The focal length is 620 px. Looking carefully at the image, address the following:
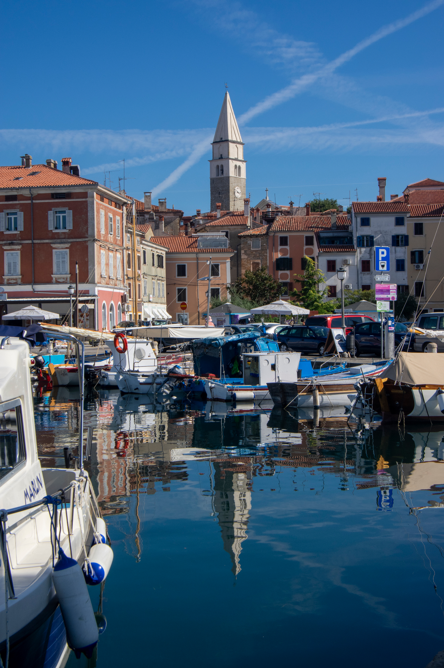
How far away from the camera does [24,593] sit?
459 centimetres

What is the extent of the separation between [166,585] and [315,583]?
5.62 ft

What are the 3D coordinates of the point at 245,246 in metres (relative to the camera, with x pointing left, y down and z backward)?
(-2.45, -8.98, -64.06)

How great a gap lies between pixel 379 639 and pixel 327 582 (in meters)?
1.31

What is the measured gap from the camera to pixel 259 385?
22.5 meters

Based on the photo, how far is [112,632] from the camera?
241 inches

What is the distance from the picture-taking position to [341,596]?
22.3 ft

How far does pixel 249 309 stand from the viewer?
54.8 metres

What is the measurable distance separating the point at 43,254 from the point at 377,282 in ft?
97.9

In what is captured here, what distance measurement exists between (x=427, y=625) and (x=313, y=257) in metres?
57.0

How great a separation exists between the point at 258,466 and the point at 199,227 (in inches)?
2396

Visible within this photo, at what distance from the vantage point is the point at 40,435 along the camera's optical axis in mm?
17891

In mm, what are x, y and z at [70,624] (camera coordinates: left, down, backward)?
(1202, 2301, -4918)

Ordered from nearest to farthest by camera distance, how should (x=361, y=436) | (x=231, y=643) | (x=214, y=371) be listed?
(x=231, y=643) → (x=361, y=436) → (x=214, y=371)

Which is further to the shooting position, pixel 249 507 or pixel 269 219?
pixel 269 219

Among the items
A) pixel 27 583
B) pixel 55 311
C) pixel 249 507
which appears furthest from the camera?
pixel 55 311

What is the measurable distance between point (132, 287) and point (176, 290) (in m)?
10.0

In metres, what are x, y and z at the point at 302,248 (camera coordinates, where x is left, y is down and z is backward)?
(-8.05, -8.53, -61.78)

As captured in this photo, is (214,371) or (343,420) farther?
(214,371)

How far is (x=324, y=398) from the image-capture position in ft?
68.5

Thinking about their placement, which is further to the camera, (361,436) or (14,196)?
(14,196)

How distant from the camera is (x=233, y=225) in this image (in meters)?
69.8

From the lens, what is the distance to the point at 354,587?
23.0 feet
